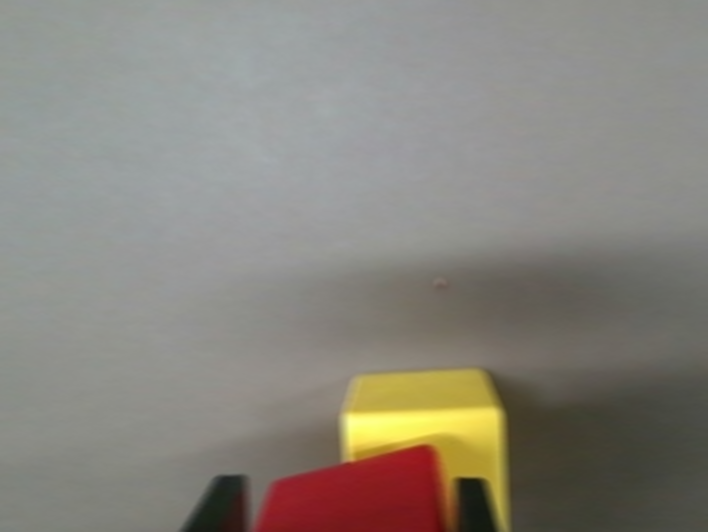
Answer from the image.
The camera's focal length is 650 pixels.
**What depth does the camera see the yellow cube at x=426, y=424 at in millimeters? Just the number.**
199

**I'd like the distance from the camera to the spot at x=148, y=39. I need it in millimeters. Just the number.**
236

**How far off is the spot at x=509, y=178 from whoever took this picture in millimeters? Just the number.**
233

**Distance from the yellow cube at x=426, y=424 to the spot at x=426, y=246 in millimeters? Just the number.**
69

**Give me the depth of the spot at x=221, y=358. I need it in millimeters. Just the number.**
251

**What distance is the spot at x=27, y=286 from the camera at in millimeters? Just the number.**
253

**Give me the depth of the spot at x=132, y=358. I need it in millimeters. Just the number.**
253

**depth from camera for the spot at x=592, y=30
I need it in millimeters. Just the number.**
223

